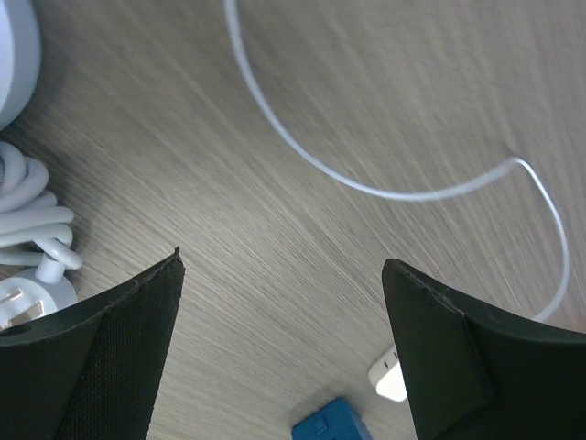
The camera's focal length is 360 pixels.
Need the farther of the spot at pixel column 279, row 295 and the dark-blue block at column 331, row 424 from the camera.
dark-blue block at column 331, row 424

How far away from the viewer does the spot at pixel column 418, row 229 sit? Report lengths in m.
0.268

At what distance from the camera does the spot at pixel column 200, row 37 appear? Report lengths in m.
0.167

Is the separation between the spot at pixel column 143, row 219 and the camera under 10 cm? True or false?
false

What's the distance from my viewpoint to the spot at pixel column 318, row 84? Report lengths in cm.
19.5

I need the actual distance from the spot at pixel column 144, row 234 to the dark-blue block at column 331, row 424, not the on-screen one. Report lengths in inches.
9.5

